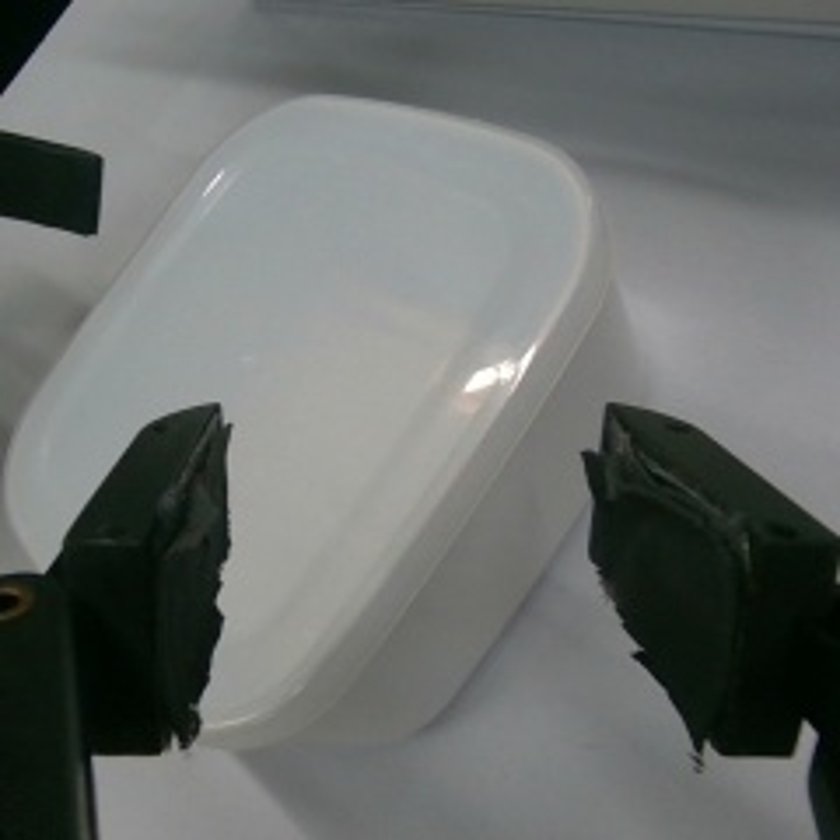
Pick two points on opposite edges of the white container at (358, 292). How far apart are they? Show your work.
Actual size ≈ 12.1 cm
Edges: (132, 264), (541, 565)
Size in the image = √((541 - 132)² + (565 - 264)²) = 508 px
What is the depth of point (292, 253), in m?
0.161
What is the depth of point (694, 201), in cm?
18.9
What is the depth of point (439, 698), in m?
0.167
